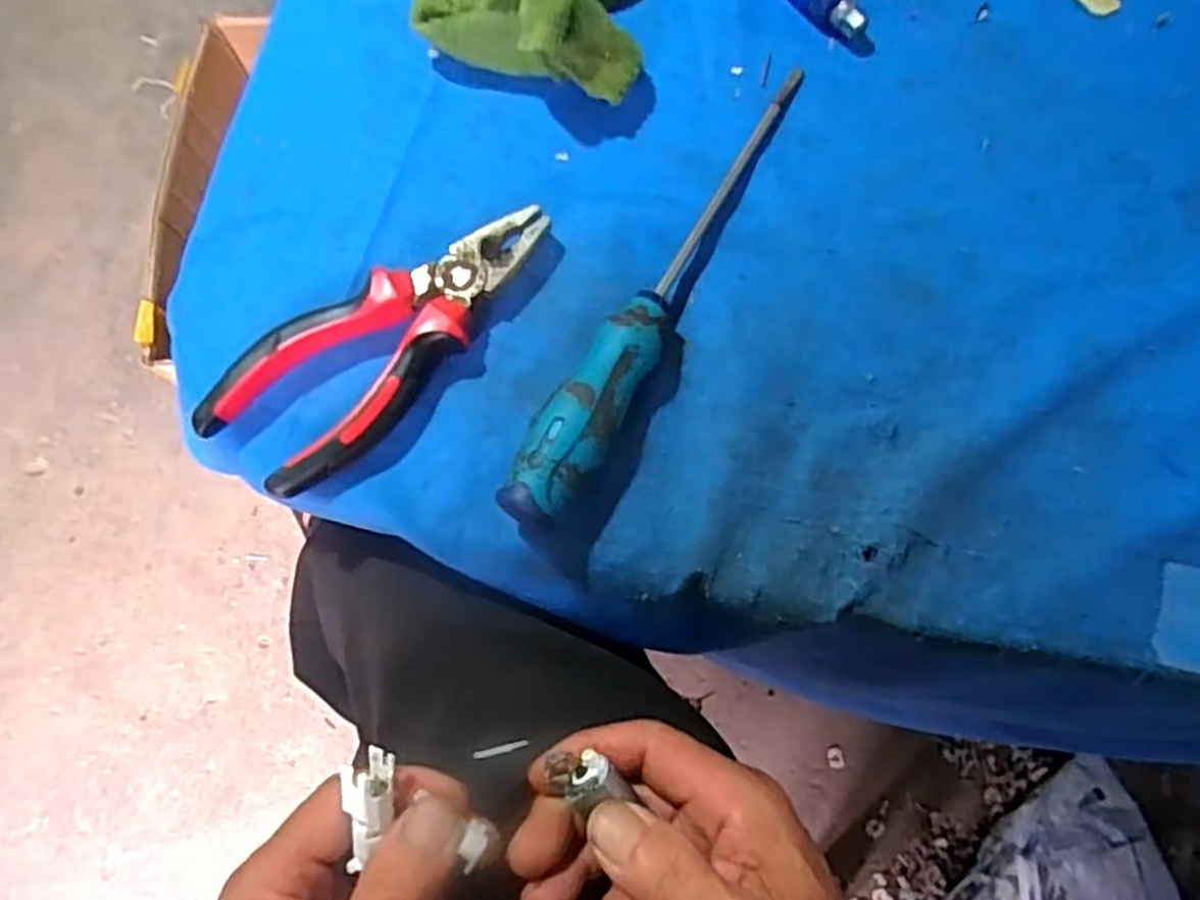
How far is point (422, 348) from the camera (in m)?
0.321
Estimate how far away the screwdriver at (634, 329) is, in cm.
33.3
